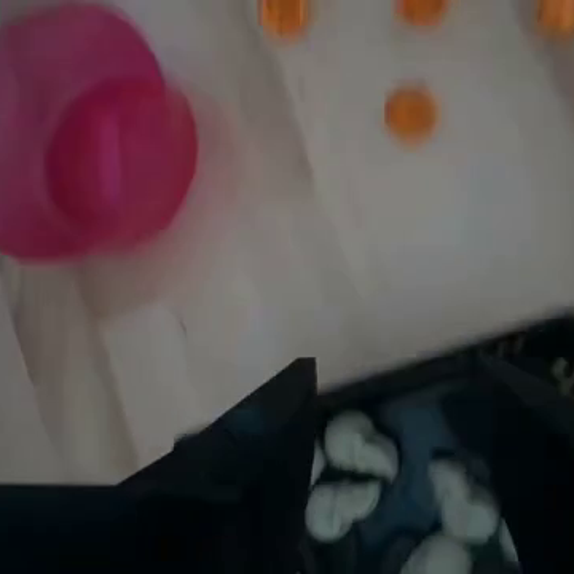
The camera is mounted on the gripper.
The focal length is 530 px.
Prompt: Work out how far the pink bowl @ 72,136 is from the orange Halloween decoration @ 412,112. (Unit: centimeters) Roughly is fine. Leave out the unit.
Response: 18

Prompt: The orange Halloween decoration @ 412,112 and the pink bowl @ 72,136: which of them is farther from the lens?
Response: pink bowl

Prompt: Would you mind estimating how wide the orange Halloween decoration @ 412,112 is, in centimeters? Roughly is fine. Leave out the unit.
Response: 2

